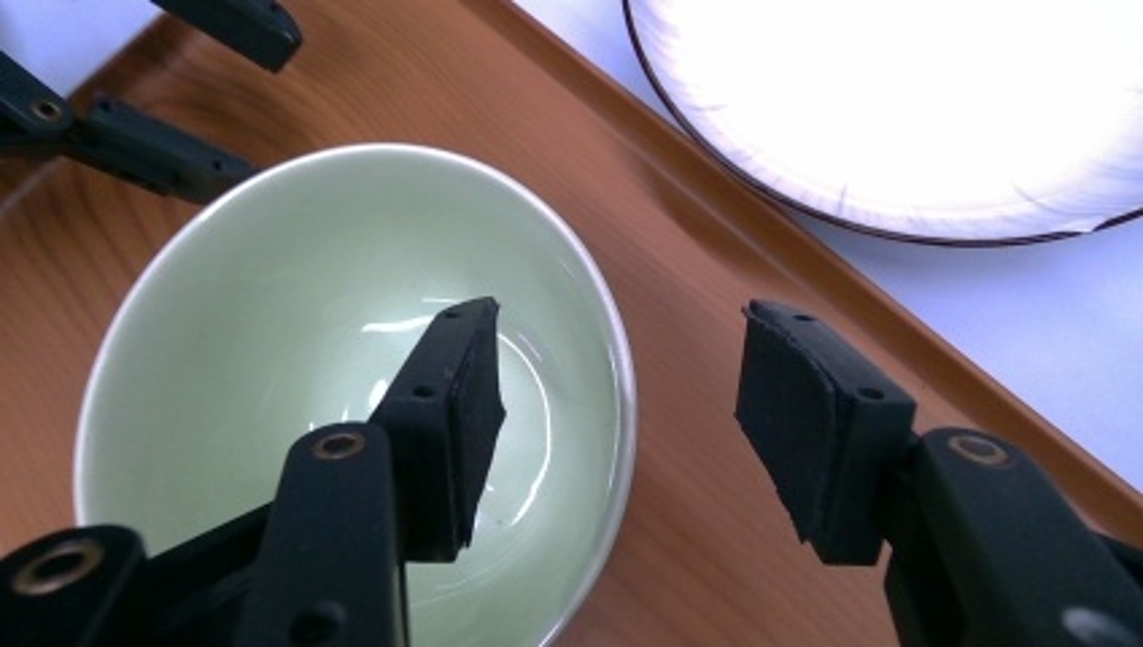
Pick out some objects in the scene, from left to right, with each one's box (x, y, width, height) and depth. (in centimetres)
- brown wooden tray: [0, 0, 1143, 644], 16.0 cm
- light green bowl: [75, 146, 561, 501], 15.9 cm
- white plate: [625, 0, 518, 243], 17.5 cm

